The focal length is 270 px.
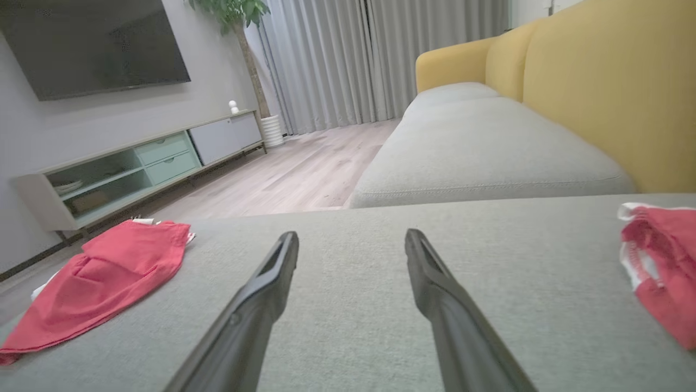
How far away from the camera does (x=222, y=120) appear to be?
244.3cm

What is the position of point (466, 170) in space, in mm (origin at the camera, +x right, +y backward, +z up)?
(249, -568, 102)

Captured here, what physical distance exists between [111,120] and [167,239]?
2.26m

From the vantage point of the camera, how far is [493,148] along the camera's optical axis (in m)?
0.61

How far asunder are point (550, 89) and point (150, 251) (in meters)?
1.25

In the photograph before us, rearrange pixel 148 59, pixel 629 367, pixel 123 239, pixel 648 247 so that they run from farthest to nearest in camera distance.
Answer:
pixel 148 59, pixel 123 239, pixel 648 247, pixel 629 367

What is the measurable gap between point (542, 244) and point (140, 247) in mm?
507

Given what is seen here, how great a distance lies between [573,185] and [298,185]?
1.54m

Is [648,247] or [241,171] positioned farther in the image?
[241,171]

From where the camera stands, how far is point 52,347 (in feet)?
0.94

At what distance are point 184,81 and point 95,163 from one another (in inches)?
43.20

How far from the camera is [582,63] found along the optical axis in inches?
27.04

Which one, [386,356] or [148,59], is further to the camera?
[148,59]

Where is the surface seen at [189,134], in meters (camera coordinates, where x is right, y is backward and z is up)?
(-1.291, -2.149, 0.686)

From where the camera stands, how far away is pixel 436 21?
2.87m

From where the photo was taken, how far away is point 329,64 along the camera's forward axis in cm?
339.3

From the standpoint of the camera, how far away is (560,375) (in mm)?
162

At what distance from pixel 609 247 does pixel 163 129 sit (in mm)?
2888

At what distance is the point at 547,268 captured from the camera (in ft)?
0.79

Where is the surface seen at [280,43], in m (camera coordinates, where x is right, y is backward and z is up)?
(-0.881, -3.425, 2.273)

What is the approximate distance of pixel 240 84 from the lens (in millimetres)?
3121

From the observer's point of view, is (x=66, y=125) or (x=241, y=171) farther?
(x=241, y=171)

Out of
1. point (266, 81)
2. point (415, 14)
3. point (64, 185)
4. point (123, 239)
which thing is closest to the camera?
point (123, 239)
